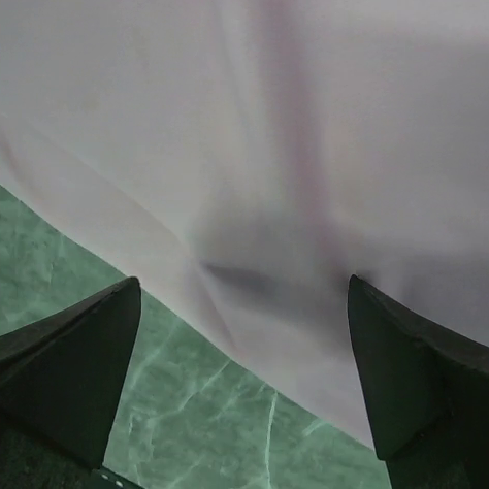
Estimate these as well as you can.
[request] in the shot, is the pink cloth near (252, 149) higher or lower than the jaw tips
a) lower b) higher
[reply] b)
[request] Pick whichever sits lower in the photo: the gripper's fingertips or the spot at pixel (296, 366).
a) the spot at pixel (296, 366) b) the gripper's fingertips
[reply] a)
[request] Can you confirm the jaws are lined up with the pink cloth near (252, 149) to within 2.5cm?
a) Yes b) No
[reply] b)
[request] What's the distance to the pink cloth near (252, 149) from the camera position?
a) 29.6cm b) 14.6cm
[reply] b)
